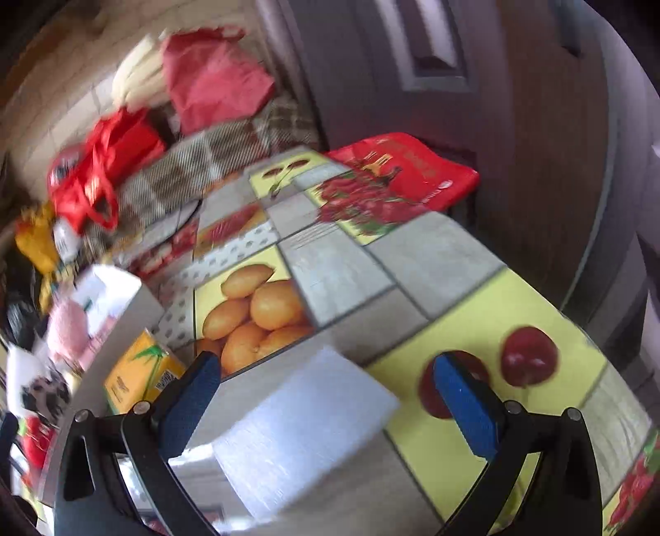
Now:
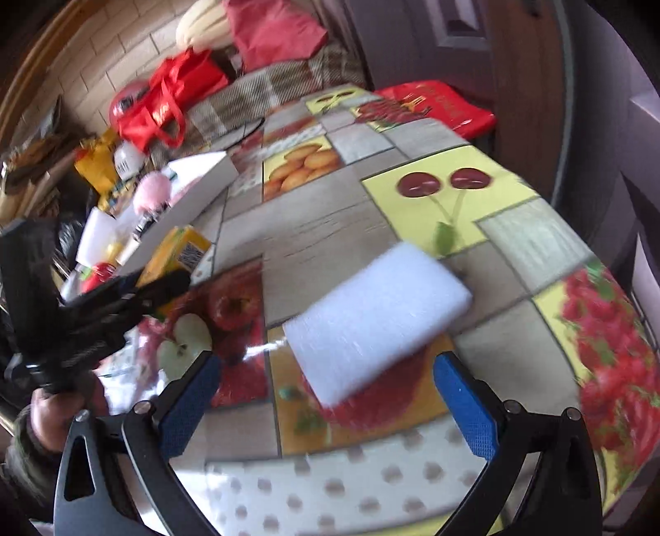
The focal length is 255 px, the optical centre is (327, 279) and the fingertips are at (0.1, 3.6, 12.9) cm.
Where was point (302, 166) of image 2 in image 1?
[248, 317]
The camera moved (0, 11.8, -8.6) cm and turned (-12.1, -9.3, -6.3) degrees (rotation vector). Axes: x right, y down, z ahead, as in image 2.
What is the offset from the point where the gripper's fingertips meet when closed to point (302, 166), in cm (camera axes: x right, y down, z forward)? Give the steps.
Match in image 1: (248, 317)
Lens distortion: too large to triangulate
Depth by eye ≈ 28.2 cm
Right of the camera ≈ -3.0 cm
Down from the camera ≈ -13.5 cm
From the fingertips = (right, down, depth) - fingertips = (-3.0, -13.5, 28.2) - (0.1, 3.6, 12.9) = (-3.1, -17.1, 15.3) cm
Would the fingertips close on that exact spot? no
